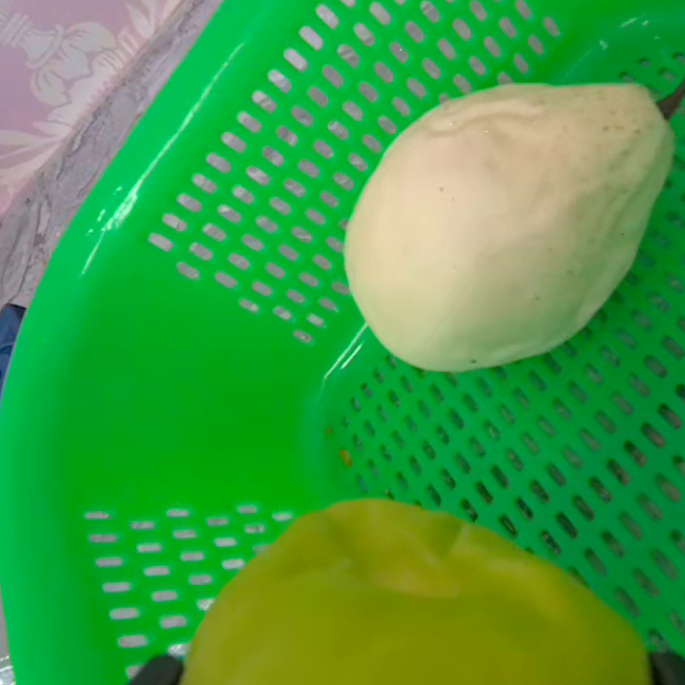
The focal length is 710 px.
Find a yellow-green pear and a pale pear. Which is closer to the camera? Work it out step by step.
Yellow-green pear: at (380, 605), depth ≈ 8.0 cm
Pale pear: at (498, 223), depth ≈ 16.3 cm
Depths: 8.0 < 16.3
Closer to the camera: yellow-green pear
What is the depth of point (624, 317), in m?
0.207
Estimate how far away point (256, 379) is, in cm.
24.5
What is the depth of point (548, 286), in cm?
16.7
